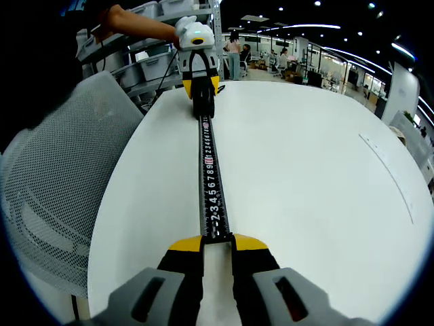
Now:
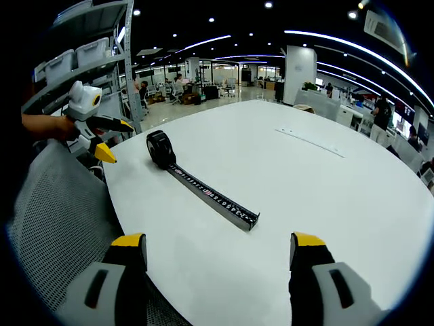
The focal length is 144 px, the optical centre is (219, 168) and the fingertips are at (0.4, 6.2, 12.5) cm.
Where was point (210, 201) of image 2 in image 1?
[202, 171]
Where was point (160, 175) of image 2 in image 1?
[188, 124]
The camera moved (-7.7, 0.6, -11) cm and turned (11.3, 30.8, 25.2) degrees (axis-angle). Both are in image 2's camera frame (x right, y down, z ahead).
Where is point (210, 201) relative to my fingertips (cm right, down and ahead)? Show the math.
Match in image 1: (202, 171)
Lens distortion: small
Corrected for the turn = (202, 171) rotated by (-11.3, -30.8, -25.2) degrees = (121, 233)
Parallax in x = 121 − 210 = -89 px
Pixels from centre = 121 − 219 = -98 px
Depth = (focal length × move right − pixels from centre × move ahead) / parallax = (144 × (-7.7) − (-98) × (-11)) / (-89) = (-1108.8 − 1078) / (-89) = -2186.8 / (-89) = 24.6 cm
Right of the camera ≈ -1.6 cm
Down from the camera ≈ 5.8 cm
Offset = (right, down, depth) − fingertips = (-1.6, 5.8, 24.6) − (0.4, 6.2, 12.5) = (-2.0, -0.4, 12.1) cm
Is that point where the fingertips would close? no
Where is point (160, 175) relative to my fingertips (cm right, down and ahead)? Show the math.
Match in image 1: (188, 124)
Lens distortion: small
Corrected for the turn = (188, 124) rotated by (-11.3, -30.8, -25.2) degrees = (74, 187)
Parallax in x = 74 − 160 = -86 px
Pixels from centre = 74 − 219 = -145 px
Depth = (focal length × move right − pixels from centre × move ahead) / parallax = (144 × (-7.7) − (-145) × (-11)) / (-86) = (-1108.8 − 1595) / (-86) = -2703.8 / (-86) = 31.4 cm
Right of the camera ≈ -13.8 cm
Down from the camera ≈ 1.8 cm
Offset = (right, down, depth) − fingertips = (-13.8, 1.8, 31.4) − (0.4, 6.2, 12.5) = (-14.2, -4.4, 18.9) cm
Is that point where the fingertips would close? no
